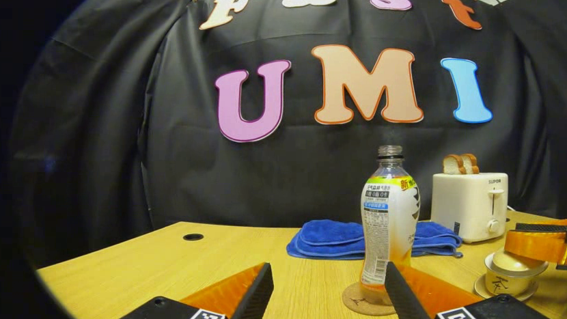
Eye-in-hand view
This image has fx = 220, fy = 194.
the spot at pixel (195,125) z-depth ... 0.84 m
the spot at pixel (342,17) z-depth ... 0.79 m
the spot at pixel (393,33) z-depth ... 0.74 m
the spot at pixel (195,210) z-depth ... 0.80 m
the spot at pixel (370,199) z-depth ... 0.21 m
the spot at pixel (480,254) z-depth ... 0.27 m
